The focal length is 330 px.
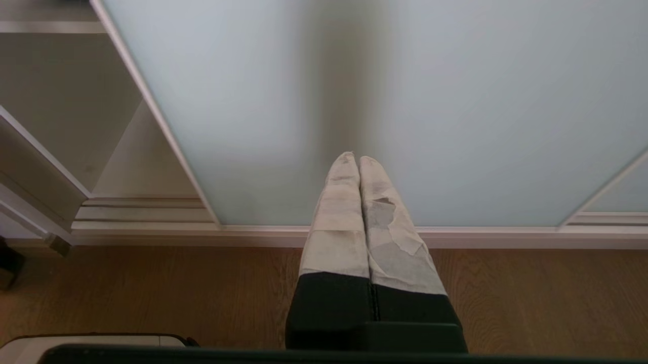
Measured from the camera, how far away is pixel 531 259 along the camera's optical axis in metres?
0.850

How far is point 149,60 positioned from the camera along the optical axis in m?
0.417

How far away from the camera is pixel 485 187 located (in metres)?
0.644

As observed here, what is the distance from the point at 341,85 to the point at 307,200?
0.979 feet

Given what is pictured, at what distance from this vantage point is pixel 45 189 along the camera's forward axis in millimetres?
712

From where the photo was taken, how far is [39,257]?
0.783 metres

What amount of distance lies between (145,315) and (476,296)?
2.515ft

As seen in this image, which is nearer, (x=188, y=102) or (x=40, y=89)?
(x=188, y=102)

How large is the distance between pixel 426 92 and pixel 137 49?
0.378 meters

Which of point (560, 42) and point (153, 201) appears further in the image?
point (153, 201)

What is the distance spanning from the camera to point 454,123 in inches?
19.66

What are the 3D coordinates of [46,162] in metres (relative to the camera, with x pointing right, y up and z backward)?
(-0.605, 0.045, -0.707)

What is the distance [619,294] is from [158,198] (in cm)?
117.8

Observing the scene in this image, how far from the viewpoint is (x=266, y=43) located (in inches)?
15.57

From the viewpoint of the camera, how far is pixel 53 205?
2.401 ft

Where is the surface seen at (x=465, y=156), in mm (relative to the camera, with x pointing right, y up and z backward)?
(243, 45, -565)

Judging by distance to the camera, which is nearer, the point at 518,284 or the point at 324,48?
the point at 324,48

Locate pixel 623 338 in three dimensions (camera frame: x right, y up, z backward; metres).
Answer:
(0.689, -0.361, -0.747)

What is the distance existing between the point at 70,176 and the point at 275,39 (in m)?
0.664

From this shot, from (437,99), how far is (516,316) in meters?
0.606

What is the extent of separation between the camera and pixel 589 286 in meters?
0.821
